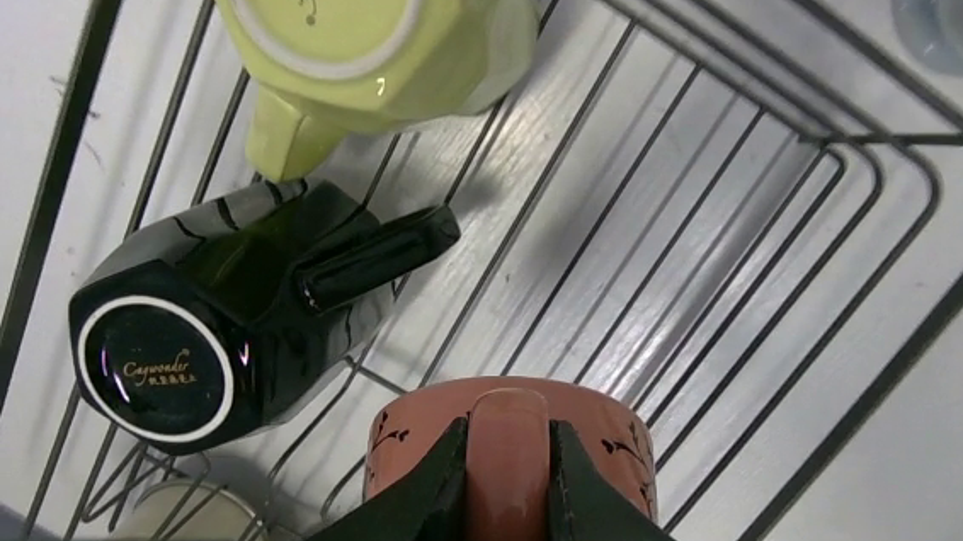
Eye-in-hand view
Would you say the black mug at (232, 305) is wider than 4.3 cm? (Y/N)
Y
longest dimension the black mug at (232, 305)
Approx. 13.1 cm
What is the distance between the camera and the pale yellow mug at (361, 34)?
Approx. 15.6 cm
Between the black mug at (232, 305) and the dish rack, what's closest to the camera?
The black mug
